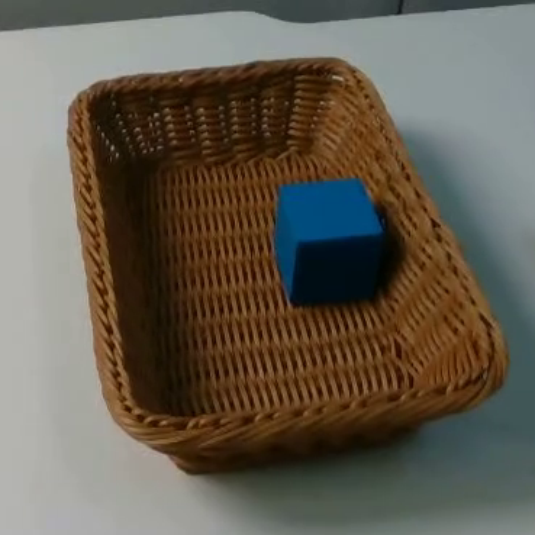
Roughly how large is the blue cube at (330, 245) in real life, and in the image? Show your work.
True size ≈ 7.1 cm
Edges: (327, 182), (333, 304)
Size in the image = sqrt((333 - 327)^2 + (304 - 182)^2) = 122 px
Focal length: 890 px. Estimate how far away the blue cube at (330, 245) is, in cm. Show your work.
Distance = focal length * true size / size in the image = 890 * 7.1 / 122 = 51.8 cm
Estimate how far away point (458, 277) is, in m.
0.466
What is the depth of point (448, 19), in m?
0.748
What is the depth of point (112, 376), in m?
0.430
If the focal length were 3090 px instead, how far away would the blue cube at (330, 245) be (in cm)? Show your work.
Distance = focal length * true size / size in the image = 3090 * 7.1 / 122 = 179.8 cm
